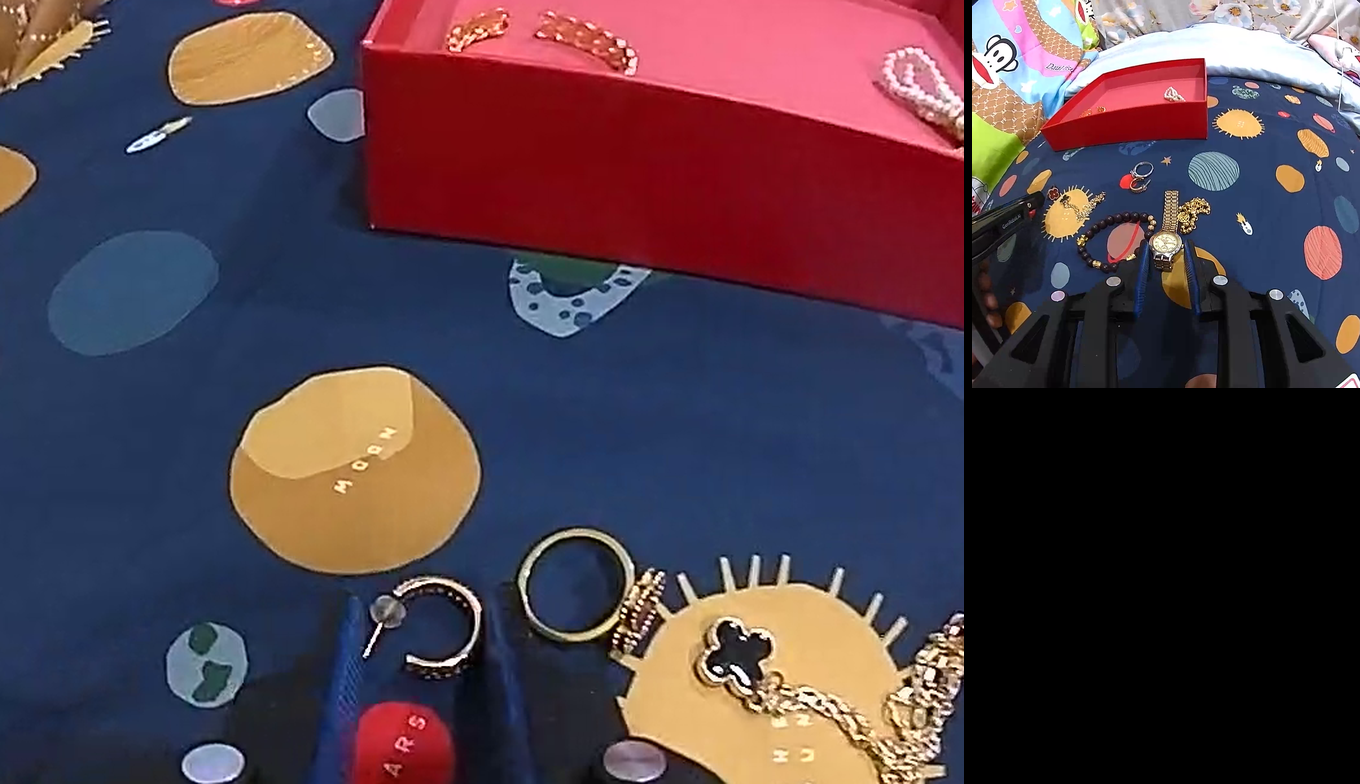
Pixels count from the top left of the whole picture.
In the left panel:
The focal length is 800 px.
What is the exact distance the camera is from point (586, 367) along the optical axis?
163 mm

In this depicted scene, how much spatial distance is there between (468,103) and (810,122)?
0.226ft

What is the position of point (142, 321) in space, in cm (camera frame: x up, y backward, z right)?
(1.6, -16.4, -7.4)

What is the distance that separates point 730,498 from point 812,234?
0.06m

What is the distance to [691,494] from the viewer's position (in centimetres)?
14.7

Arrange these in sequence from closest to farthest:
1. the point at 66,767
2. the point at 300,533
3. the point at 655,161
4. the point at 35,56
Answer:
the point at 66,767 → the point at 300,533 → the point at 655,161 → the point at 35,56

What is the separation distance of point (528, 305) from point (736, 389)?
48mm

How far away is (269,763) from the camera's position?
0.242ft

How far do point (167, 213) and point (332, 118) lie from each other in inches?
2.21

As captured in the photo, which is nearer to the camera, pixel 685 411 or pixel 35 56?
pixel 685 411

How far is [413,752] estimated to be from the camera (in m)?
0.11

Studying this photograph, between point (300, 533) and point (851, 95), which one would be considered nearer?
point (300, 533)

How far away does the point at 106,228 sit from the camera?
0.18 metres

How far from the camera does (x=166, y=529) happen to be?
0.13m

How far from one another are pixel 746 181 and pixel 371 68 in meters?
0.08

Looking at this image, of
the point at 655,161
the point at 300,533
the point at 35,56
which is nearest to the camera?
the point at 300,533

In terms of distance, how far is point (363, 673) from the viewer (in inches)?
4.77

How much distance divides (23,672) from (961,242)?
8.26 inches

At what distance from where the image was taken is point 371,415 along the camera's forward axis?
0.15 m

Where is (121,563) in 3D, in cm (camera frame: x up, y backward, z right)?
(-3.0, -12.8, -6.3)

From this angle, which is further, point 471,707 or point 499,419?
point 499,419

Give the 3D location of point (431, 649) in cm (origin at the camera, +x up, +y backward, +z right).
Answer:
(-4.2, -12.5, -0.8)

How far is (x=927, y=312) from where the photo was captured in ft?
0.58
